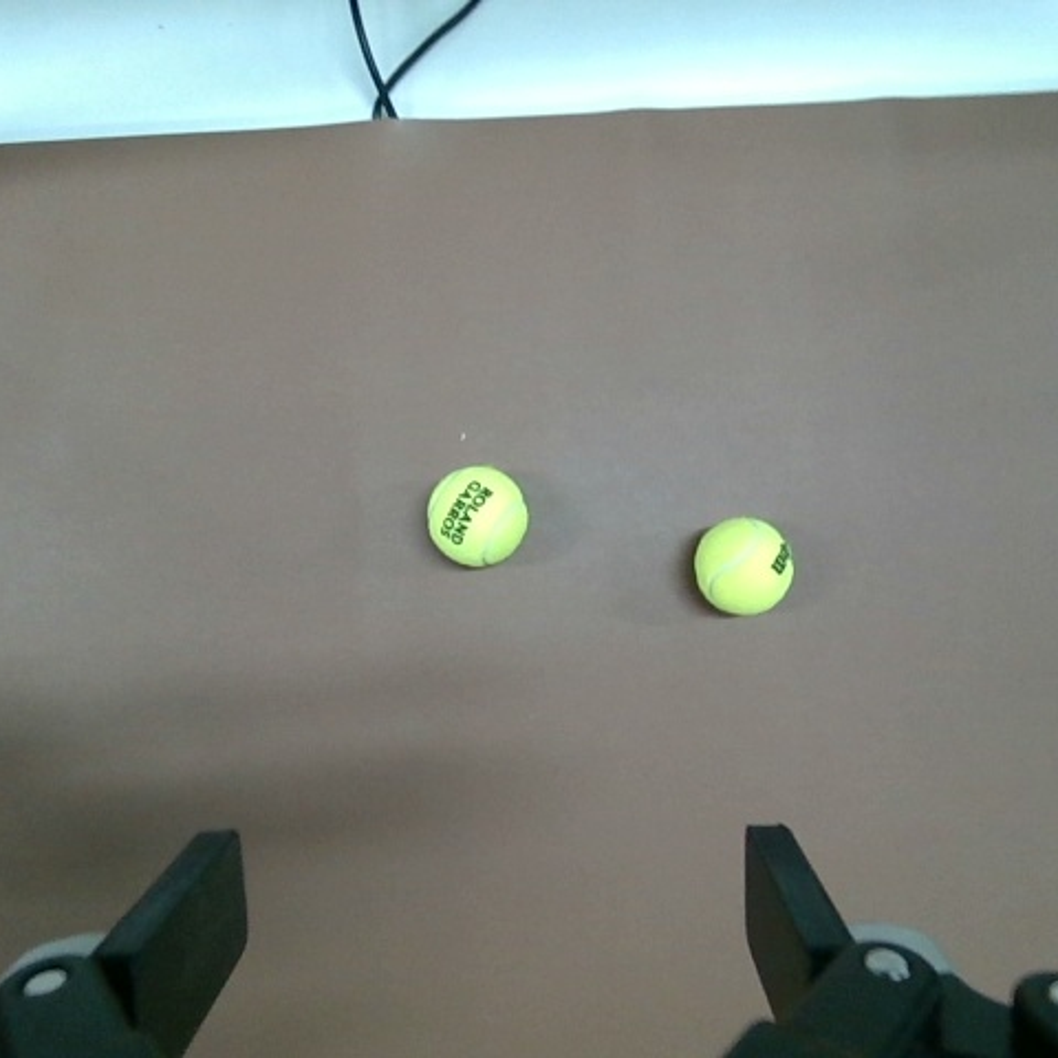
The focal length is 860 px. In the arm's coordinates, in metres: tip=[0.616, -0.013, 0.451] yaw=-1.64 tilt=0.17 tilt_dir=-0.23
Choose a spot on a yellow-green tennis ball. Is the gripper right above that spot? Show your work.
Yellow-green tennis ball: at (474, 505)
Spot straight below the gripper: (514, 650)
Offset right in the image ≈ -0.024 m
Offset up in the image ≈ 0.101 m
Image right, in the arm's axes = (cos(yaw), sin(yaw)) = (cos(-1.64), sin(-1.64)) = (-0.069, -0.998)
Image up, in the arm's axes = (-sin(yaw), cos(yaw)) = (0.998, -0.069)
Move = offset right × image right + offset up × image up = -0.024 × (-0.069, -0.998) + 0.101 × (0.998, -0.069) = (0.102, 0.017) m
New position = tip + move = (0.616, -0.013) + (0.102, 0.017) = (0.718, 0.004) m
Length of the move = √(0.102² + 0.017²) = 0.103 m
Lined up (within 0.02 m)? 0.103 ≥ 0.02, so no
